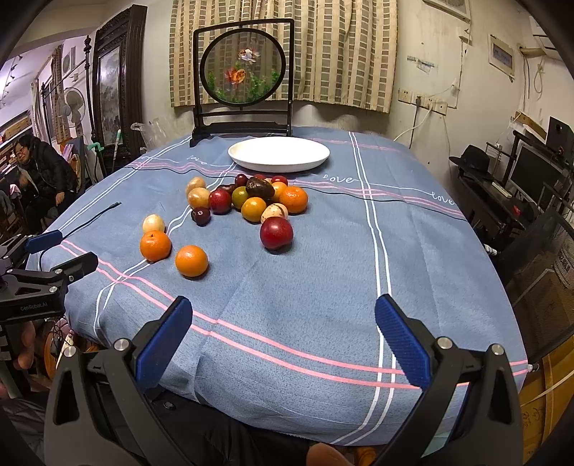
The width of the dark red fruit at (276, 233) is 0.040 metres.
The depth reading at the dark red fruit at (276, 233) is 0.264 metres.
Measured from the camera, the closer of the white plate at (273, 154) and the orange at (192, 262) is the orange.
